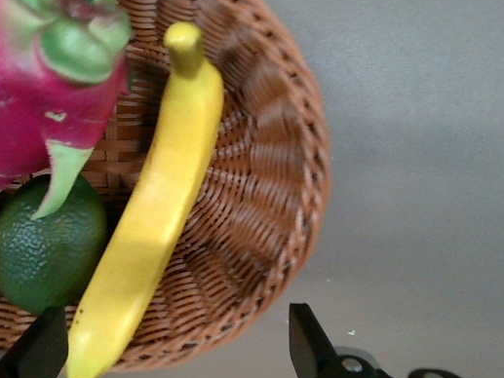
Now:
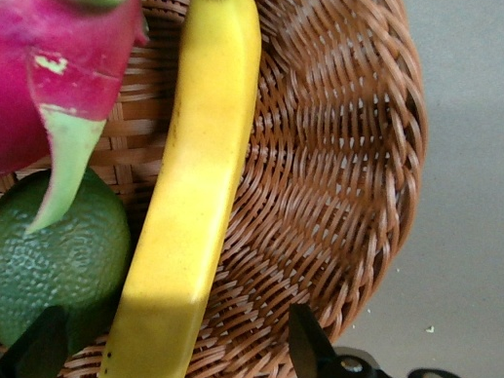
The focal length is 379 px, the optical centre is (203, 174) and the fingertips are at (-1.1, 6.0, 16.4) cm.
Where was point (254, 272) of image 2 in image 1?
[204, 266]
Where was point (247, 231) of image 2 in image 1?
[204, 234]
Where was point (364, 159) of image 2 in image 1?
[287, 192]
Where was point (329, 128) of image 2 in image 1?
[269, 165]
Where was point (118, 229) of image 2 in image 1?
[95, 226]
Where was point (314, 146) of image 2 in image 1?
[259, 176]
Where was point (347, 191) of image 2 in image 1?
[275, 214]
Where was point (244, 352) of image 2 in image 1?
[184, 324]
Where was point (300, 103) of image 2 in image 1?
[254, 141]
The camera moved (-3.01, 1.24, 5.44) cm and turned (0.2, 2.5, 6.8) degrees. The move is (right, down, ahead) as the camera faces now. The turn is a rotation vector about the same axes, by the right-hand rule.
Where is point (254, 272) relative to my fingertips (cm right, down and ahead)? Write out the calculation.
Same point in image 1: (204, 266)
Lens distortion: small
With the camera's turn undone = (204, 266) rotated by (-0.2, -2.5, -6.8) degrees = (198, 268)
Disparity in x = 198 − 254 = -56 px
Pixels from centre = 198 − 203 = -5 px
Depth = (focal length × move right − pixels from centre × move ahead) / disparity = (379 × (-3.01) − (-5) × 5.44) / (-56) = (-1140.79 − (-27.2)) / (-56) = -1113.59 / (-56) = 19.9 cm
Right of the camera = (x − centre x) × depth / focal length = (254 − 203) × 19.9 / 379 = 2.7 cm
Down from the camera = (y − centre y) × depth / focal length = (272 − 174) × 19.9 / 379 = 5.1 cm
Offset = (right, down, depth) − fingertips = (2.7, 5.1, 19.9) − (-1.1, 6.0, 16.4) = (3.8, -0.9, 3.5) cm
Would closing now pinch that exact spot? no
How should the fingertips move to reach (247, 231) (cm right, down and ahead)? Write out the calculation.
Same point in image 1: (204, 234)
Lens distortion: small
With the camera's turn undone = (204, 234) rotated by (-0.2, -2.5, -6.8) degrees = (195, 236)
Disparity in x = 195 − 247 = -52 px
Pixels from centre = 195 − 203 = -8 px
Depth = (focal length × move right − pixels from centre × move ahead) / disparity = (379 × (-3.01) − (-8) × 5.44) / (-52) = (-1140.79 − (-43.52)) / (-52) = -1097.27 / (-52) = 21.1 cm
Right of the camera = (x − centre x) × depth / focal length = (247 − 203) × 21.1 / 379 = 2.4 cm
Down from the camera = (y − centre y) × depth / focal length = (231 − 174) × 21.1 / 379 = 3.2 cm
Offset = (right, down, depth) − fingertips = (2.4, 3.2, 21.1) − (-1.1, 6.0, 16.4) = (3.5, -2.8, 4.7) cm
Would closing now pinch that exact spot? no
